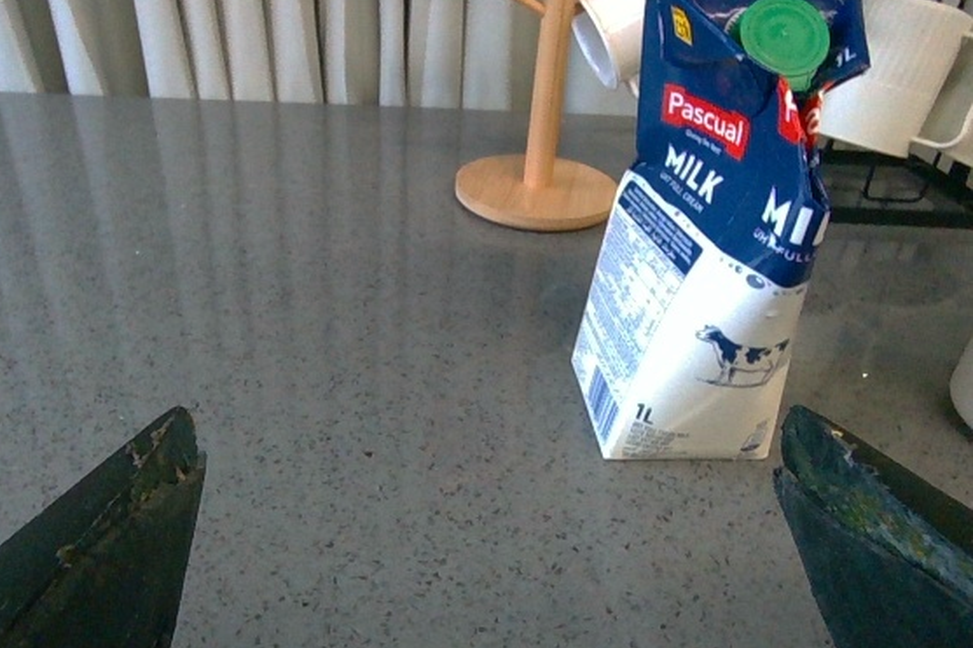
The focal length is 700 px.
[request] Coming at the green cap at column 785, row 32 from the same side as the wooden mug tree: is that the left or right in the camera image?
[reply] left
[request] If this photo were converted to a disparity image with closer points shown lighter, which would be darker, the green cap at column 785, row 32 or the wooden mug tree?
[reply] the wooden mug tree
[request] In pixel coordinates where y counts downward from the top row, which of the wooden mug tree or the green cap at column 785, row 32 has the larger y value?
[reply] the wooden mug tree
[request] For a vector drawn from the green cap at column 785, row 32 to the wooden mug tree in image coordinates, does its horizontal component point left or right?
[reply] left
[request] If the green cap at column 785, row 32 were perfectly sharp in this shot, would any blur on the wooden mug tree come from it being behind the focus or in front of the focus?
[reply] behind the focus
